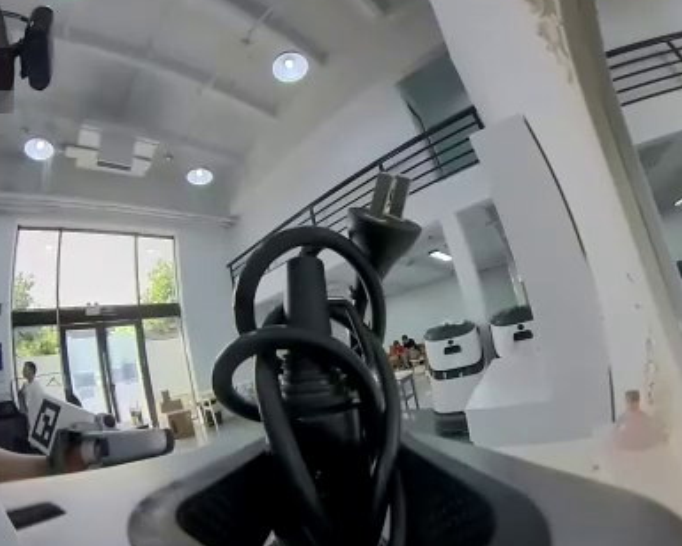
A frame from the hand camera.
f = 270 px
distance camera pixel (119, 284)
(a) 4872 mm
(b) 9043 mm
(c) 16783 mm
(a) 4872 mm
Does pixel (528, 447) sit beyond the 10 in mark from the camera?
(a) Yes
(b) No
(a) Yes
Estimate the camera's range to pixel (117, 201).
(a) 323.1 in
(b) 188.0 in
(b) 188.0 in
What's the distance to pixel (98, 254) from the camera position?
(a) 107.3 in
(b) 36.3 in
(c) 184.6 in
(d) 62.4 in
(c) 184.6 in
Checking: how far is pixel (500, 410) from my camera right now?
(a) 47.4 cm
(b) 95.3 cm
(b) 95.3 cm
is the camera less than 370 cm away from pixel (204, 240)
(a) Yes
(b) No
(b) No
